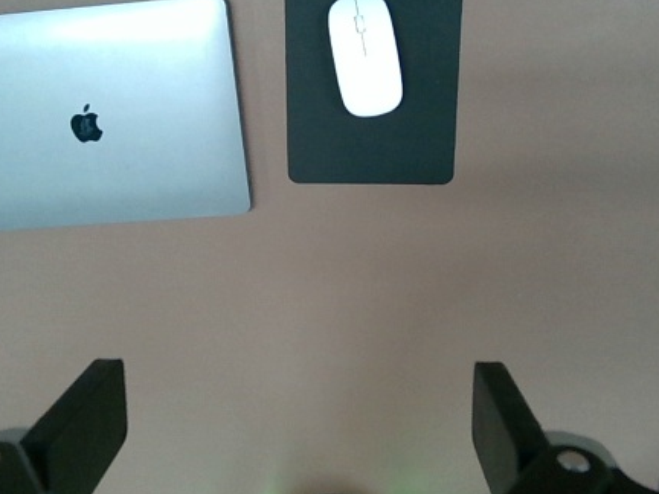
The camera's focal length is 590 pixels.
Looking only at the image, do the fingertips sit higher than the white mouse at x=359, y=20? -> No.
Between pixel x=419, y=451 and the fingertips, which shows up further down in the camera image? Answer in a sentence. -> In the camera image, pixel x=419, y=451 appears further down.
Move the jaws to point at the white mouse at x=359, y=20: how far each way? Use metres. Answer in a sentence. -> The gripper is lined up with the white mouse at x=359, y=20 once it moves 0.030 meters to the right and 0.161 meters up.
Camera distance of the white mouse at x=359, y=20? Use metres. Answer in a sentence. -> The distance from the camera to the white mouse at x=359, y=20 is 0.526 meters.
